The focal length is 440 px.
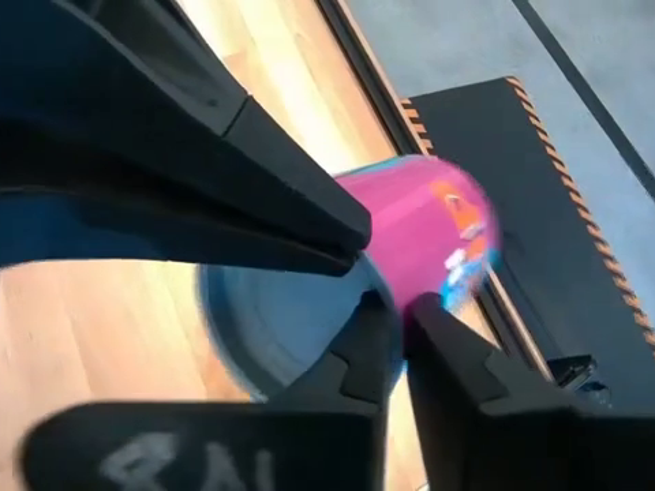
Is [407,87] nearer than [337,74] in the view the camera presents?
No

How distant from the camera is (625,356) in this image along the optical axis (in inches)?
51.29

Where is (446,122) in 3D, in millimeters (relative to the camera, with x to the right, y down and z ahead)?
(421, -434, 1517)

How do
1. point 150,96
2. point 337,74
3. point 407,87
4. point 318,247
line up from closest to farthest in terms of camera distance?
point 150,96 < point 318,247 < point 337,74 < point 407,87

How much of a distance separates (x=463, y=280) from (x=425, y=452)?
48mm

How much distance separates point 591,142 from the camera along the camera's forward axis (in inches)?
62.39

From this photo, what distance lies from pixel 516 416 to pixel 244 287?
88mm

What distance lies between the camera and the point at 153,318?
43.5 cm

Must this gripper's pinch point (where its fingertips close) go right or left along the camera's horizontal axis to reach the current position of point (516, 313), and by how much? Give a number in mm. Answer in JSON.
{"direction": "right", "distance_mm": 189}

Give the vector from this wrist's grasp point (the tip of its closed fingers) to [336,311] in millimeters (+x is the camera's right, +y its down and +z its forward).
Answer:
(-14, 0, 12)

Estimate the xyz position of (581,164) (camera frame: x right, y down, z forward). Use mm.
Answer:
(933, -298, 1549)

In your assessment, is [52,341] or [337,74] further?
[337,74]

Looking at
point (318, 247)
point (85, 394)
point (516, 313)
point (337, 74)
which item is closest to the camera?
point (318, 247)

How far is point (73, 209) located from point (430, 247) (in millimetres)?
77

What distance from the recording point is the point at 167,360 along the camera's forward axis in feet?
1.391

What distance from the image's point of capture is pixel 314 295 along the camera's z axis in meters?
0.122

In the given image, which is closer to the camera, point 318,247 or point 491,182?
point 318,247

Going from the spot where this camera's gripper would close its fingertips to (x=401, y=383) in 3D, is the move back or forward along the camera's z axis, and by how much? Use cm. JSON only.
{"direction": "forward", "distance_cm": 32.7}

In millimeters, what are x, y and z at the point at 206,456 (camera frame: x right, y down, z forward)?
(-9, 16, 34)

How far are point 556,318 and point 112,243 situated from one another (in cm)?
146.8

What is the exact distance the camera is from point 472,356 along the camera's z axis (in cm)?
7.1

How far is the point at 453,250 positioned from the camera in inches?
4.54

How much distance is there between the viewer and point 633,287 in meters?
1.414

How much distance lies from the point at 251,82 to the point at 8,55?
1.660 ft

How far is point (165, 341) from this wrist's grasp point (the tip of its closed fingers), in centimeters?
37.1

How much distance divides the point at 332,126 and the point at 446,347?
475mm

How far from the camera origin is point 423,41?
64.80 inches
